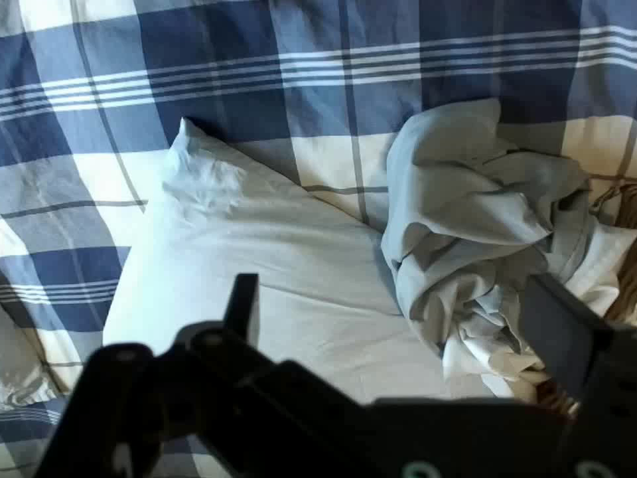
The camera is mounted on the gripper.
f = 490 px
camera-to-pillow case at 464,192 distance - 20.1 inches
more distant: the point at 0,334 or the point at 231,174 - the point at 0,334
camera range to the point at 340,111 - 22.4 inches
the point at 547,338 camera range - 5.8 inches
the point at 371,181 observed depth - 24.2 inches
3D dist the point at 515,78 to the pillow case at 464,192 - 5.4 inches
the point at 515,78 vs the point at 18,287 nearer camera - the point at 515,78
